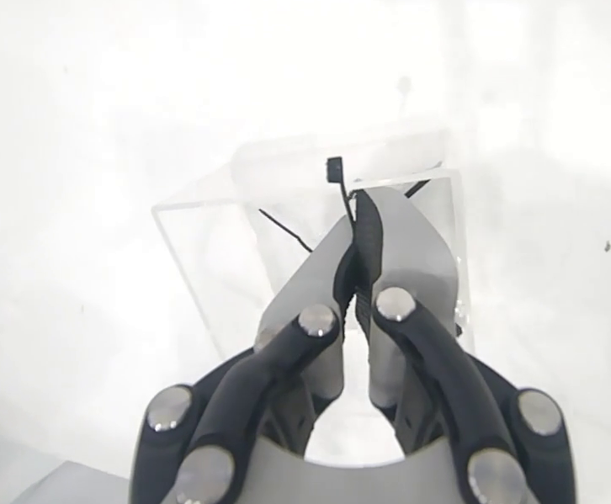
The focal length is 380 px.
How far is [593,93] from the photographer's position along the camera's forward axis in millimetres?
93

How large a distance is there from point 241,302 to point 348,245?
10.2 cm

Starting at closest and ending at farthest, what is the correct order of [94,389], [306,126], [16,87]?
[306,126]
[16,87]
[94,389]

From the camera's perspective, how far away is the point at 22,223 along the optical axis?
8.68 inches

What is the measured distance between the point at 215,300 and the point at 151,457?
13.2 cm

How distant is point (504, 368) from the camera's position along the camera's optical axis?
16.2 cm

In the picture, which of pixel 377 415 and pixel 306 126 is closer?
pixel 306 126

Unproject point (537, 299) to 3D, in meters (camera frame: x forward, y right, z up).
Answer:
(0.138, 0.094, -0.020)

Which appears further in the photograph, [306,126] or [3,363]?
[3,363]

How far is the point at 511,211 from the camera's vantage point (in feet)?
0.403

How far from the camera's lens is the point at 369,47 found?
112 millimetres

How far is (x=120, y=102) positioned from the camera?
15.8 centimetres

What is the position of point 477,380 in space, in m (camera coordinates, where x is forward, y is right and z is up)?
(0.067, 0.032, -0.024)

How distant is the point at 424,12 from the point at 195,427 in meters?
0.118

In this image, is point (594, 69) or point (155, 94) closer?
point (594, 69)

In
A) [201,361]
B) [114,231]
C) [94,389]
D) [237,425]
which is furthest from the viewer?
[94,389]

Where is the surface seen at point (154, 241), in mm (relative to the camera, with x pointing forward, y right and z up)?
(197, -68, 6)

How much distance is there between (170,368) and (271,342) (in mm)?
187

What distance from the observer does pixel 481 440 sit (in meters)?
0.059

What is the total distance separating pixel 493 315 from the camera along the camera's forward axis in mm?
149

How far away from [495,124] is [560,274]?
6.5 cm

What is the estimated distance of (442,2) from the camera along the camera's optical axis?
9.7cm

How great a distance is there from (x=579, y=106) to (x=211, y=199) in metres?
0.144
